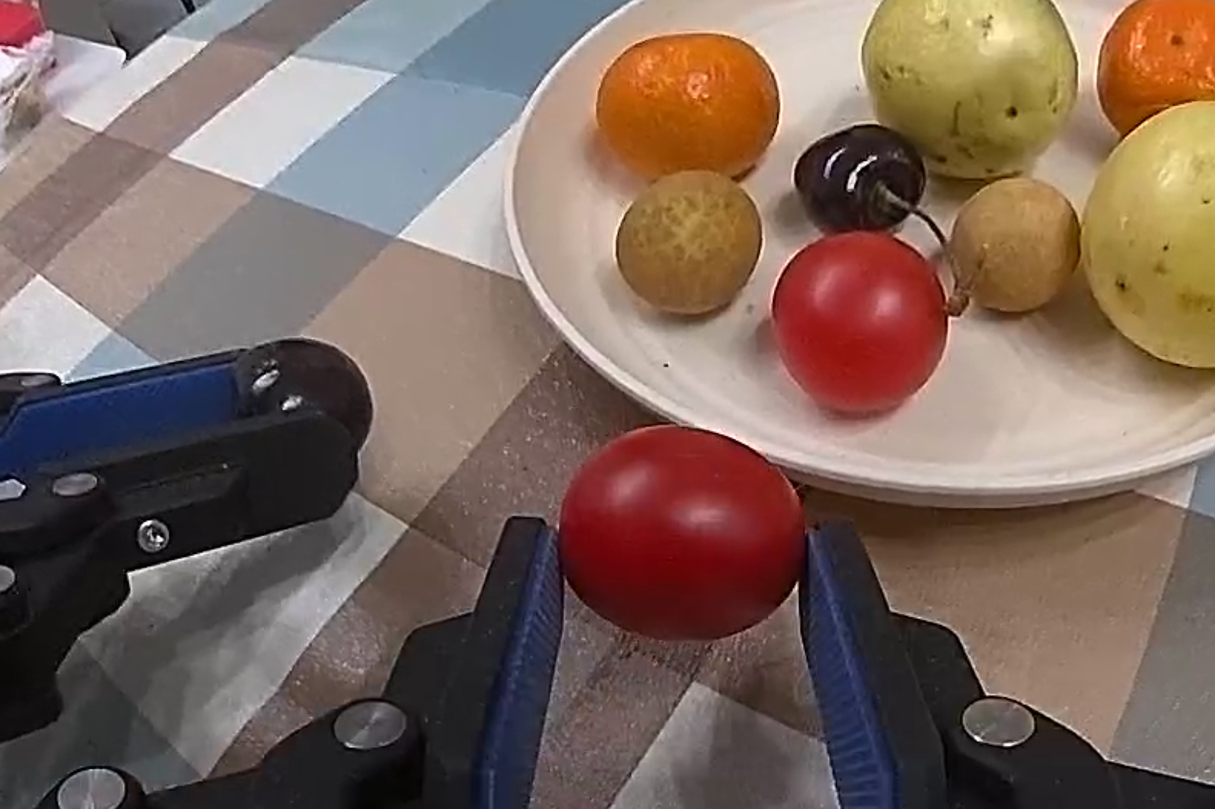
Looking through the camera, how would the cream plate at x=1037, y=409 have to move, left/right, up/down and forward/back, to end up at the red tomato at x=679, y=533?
Left 74 millimetres / down 10 millimetres / back 61 millimetres
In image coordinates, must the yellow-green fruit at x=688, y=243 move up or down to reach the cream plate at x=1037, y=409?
Down
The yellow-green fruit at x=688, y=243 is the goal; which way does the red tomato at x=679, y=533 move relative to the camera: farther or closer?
Farther
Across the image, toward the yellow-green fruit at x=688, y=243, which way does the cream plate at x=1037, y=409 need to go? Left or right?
Left
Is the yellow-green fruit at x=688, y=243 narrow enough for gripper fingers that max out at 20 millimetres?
No
